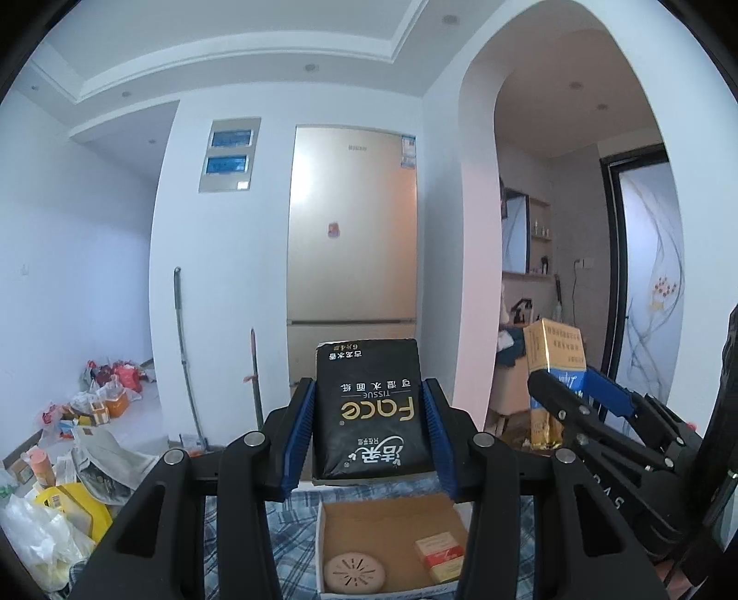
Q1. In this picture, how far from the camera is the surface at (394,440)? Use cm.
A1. 9.7 centimeters

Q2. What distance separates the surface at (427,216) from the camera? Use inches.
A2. 64.4 inches

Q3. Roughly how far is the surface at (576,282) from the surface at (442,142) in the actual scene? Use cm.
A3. 143.1 centimeters

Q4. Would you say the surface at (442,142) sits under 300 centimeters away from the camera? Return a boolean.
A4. true

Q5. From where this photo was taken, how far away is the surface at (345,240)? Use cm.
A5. 107.3 centimeters

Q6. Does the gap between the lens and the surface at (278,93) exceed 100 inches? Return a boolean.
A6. false

